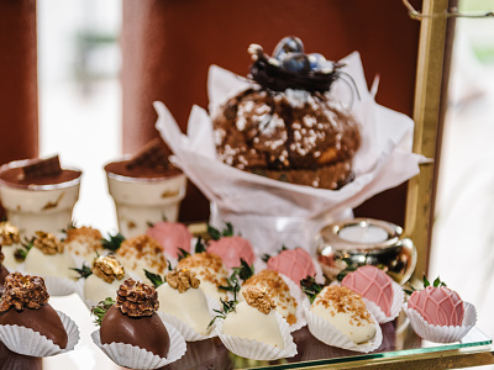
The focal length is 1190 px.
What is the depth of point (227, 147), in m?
0.897
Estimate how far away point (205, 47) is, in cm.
102.7
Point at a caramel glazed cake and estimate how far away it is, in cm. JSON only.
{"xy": [288, 125], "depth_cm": 87.3}
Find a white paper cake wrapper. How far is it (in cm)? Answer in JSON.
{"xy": [278, 197], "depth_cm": 88.8}
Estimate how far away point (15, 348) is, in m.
0.767
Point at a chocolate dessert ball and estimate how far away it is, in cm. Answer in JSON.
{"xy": [136, 320], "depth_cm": 75.1}
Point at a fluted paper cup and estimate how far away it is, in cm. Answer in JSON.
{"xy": [142, 354], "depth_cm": 74.4}
